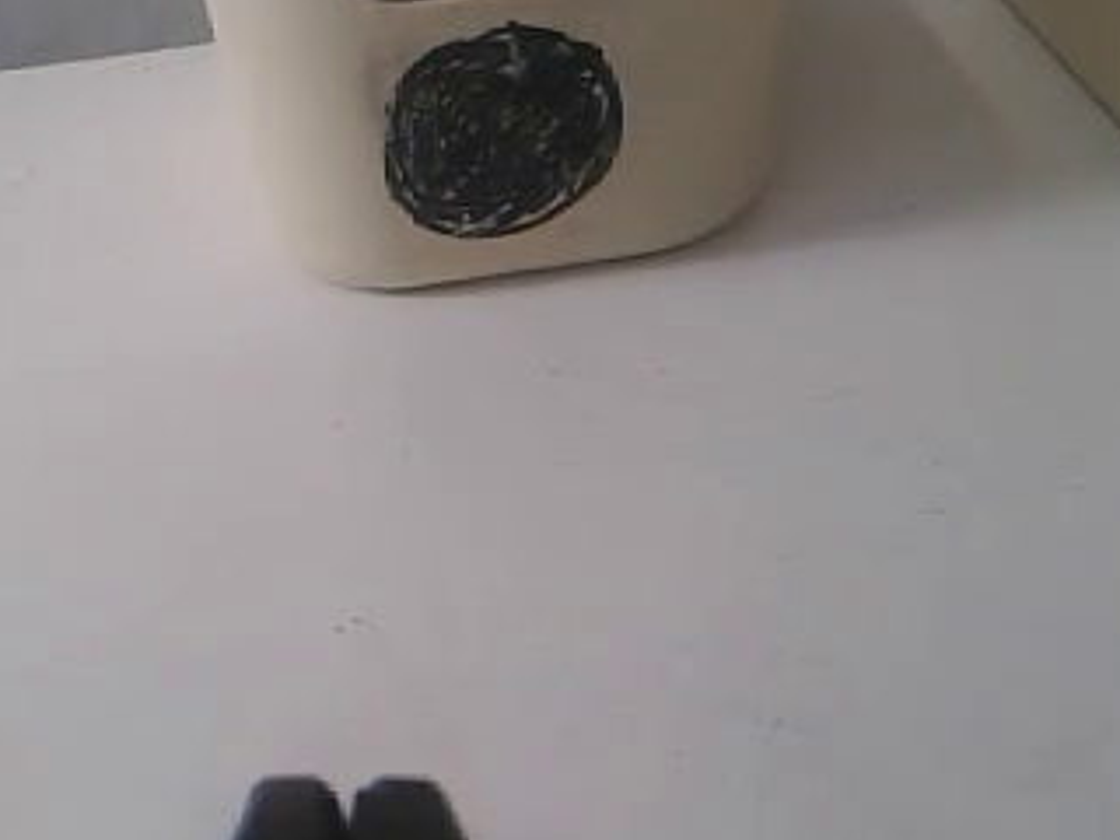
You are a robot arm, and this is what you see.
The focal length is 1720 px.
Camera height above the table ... 25 cm.
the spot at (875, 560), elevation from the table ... 0 cm.
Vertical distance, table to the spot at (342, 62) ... 8 cm.
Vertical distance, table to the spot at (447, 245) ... 2 cm.
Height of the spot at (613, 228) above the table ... 2 cm.
